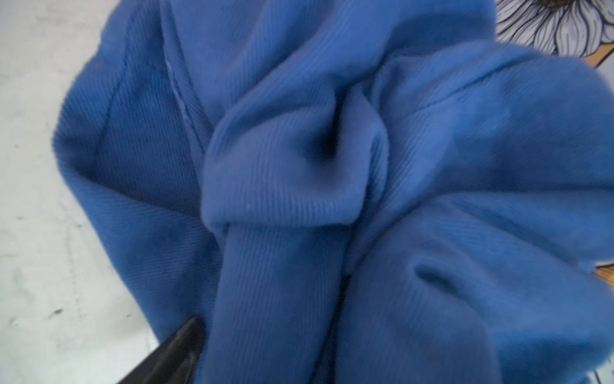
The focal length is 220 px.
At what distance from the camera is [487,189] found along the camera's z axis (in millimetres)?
71

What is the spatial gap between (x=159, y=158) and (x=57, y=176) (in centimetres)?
3.8

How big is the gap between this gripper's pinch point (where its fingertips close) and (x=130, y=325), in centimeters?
7.8

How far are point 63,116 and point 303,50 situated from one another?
90 mm

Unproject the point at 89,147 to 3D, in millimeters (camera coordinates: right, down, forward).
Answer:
(-82, -20, 83)

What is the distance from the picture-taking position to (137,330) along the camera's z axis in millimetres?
100

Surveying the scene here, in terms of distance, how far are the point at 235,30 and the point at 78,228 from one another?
0.317ft

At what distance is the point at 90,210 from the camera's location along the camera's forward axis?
79 mm

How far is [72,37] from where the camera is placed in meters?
0.08

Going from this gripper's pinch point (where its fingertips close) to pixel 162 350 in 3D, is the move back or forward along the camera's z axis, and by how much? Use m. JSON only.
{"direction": "back", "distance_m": 0.023}

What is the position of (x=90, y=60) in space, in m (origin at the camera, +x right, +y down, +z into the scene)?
(-0.082, -0.052, 0.084)

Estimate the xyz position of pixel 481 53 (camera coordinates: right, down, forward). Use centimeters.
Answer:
(5.6, -4.3, 6.7)

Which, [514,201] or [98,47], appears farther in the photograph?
[98,47]

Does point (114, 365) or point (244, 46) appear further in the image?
point (114, 365)

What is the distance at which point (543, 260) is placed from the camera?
61mm

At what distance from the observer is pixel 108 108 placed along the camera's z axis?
0.08 metres

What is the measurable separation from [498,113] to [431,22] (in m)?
0.04

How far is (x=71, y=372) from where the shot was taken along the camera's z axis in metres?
0.09

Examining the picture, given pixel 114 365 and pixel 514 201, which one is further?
pixel 114 365

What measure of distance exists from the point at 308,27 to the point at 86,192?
95 mm

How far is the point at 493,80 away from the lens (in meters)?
0.07

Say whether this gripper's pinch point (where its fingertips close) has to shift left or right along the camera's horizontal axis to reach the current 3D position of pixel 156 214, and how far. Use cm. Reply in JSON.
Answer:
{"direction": "left", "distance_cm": 5.5}

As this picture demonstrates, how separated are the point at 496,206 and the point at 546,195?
0.01 m

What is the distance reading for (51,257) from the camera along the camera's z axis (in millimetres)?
85

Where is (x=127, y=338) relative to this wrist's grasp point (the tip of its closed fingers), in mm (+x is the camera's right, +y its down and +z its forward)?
(-79, 8, 4)
